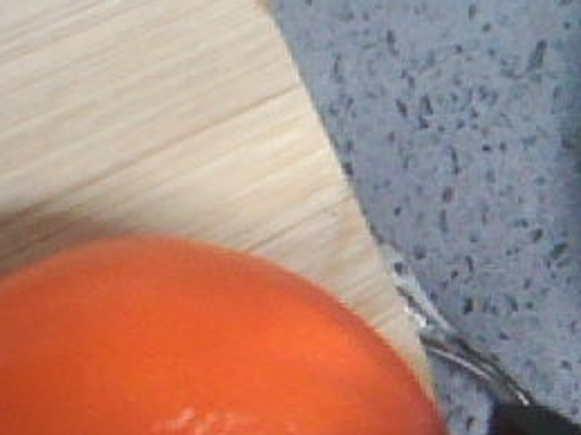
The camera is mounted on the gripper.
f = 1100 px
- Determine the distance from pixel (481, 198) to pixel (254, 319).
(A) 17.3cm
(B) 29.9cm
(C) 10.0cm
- C
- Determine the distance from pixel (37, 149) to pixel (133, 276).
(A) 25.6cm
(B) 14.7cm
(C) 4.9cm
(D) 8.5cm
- C
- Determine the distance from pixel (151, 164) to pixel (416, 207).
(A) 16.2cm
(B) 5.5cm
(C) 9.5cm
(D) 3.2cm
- B
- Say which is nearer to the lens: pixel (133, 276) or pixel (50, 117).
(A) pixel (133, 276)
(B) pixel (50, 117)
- A
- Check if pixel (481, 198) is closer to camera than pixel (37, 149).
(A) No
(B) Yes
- A
